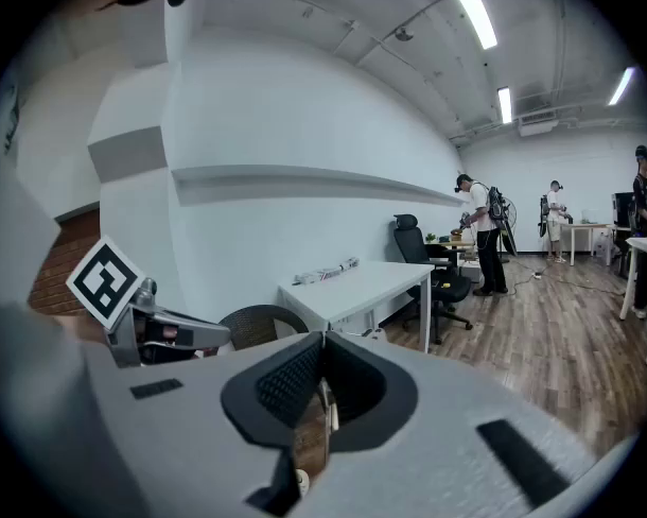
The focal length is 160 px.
(1) Work out how far point 193,310 is from the camera's viewpoint.
Solution: 76.0 centimetres
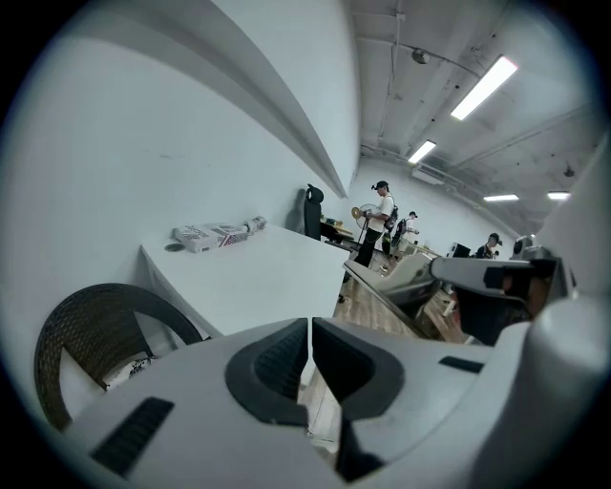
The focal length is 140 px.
(2) Work out how far point 316,147 is from the camera's viewpoint.
Solution: 117.4 centimetres
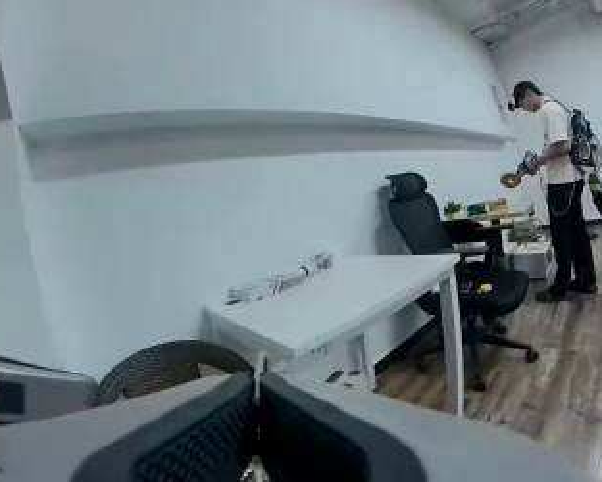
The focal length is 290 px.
(3) Work out how far point 64,2 is from the camera's viewpoint.
Solution: 64.1 centimetres
